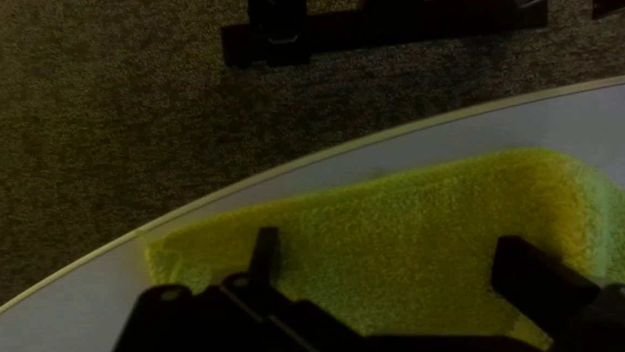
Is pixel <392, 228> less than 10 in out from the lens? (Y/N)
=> Y
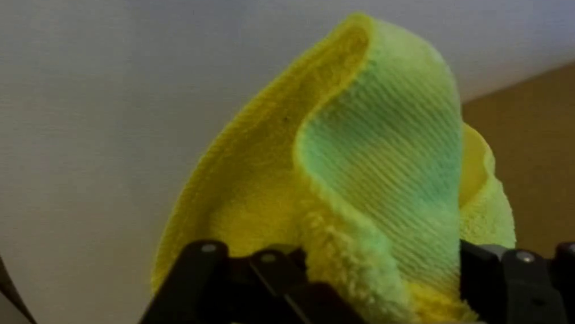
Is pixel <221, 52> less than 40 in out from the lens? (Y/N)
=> Y
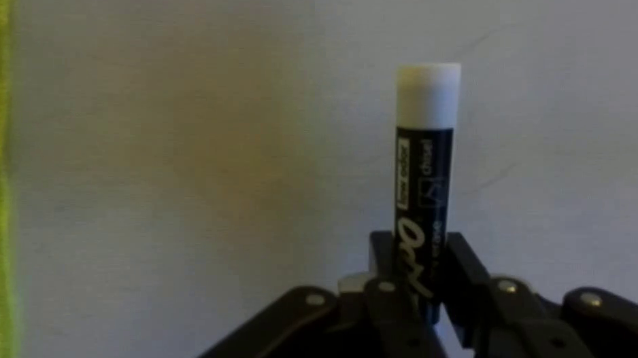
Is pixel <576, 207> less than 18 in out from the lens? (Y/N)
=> Y
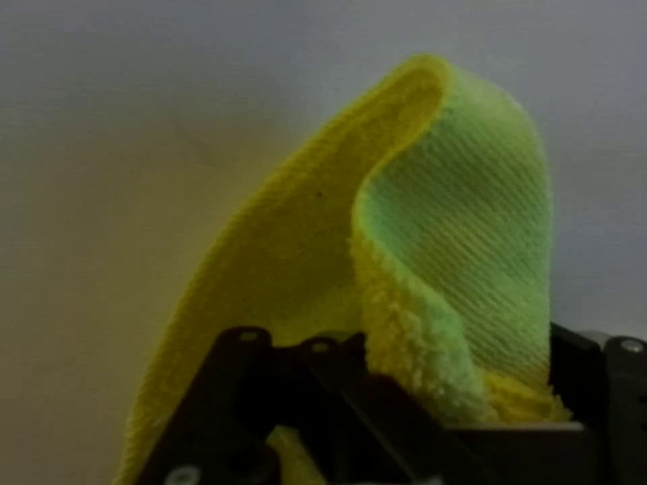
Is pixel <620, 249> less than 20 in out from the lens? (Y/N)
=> Y
